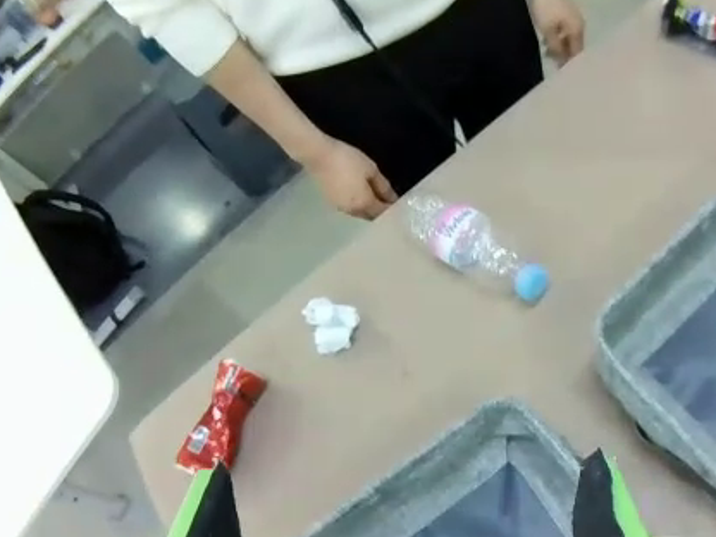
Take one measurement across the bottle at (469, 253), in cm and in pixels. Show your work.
Real size: about 5.1 cm
Edge pixels: (456, 269), (491, 228)
Apparent size = sqrt((491 - 456)^2 + (269 - 228)^2) = 54 px
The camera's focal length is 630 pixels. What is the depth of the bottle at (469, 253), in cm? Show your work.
Depth = focal length * real size / apparent size = 630 * 5.1 / 54 = 59.5 cm
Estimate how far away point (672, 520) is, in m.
0.448
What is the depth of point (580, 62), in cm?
66.5
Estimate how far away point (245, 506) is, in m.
0.615
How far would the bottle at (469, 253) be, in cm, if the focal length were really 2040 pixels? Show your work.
Depth = focal length * real size / apparent size = 2040 * 5.1 / 54 = 192.7 cm
